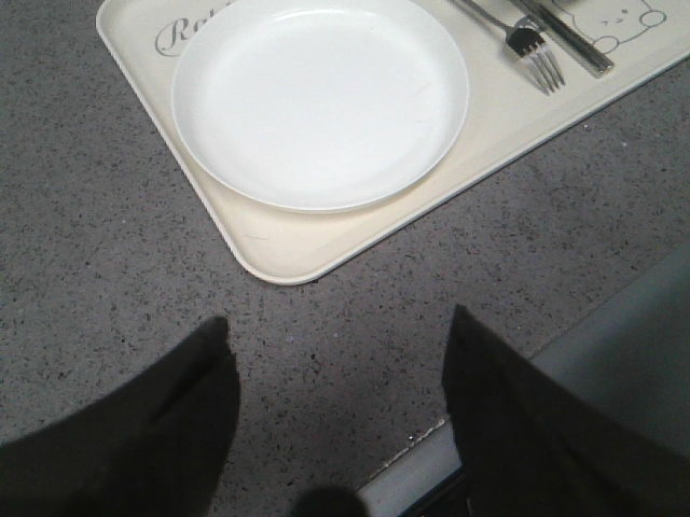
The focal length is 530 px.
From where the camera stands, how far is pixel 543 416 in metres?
0.079

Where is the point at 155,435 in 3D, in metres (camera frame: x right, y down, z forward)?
(-0.027, 0.029, 0.077)

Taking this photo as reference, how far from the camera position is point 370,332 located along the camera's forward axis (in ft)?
0.918

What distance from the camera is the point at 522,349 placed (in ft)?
0.901

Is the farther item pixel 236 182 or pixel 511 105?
pixel 511 105

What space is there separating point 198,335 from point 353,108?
26.3 centimetres

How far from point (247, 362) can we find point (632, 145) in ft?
0.867

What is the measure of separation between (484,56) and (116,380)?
0.994 feet

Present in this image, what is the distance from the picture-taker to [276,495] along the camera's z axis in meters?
0.246

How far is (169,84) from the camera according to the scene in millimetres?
358

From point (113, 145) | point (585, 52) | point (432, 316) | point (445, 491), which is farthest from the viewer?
point (585, 52)

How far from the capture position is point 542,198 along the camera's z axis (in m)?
0.315

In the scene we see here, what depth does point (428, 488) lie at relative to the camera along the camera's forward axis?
24.3cm

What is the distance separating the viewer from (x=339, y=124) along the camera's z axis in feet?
1.107

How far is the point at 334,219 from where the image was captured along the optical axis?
0.309m

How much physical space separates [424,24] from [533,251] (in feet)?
0.558

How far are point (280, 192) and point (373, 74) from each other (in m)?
0.108

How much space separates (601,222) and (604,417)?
0.254 metres

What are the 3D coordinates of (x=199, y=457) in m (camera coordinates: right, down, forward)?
(-0.025, 0.039, 0.093)

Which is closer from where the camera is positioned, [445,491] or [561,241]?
[445,491]

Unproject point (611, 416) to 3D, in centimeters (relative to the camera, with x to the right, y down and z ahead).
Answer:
(12.8, 8.7, 25.6)

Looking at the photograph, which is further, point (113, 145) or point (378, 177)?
point (113, 145)

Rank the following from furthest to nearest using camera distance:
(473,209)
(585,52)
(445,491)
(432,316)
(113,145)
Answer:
(585,52), (113,145), (473,209), (432,316), (445,491)
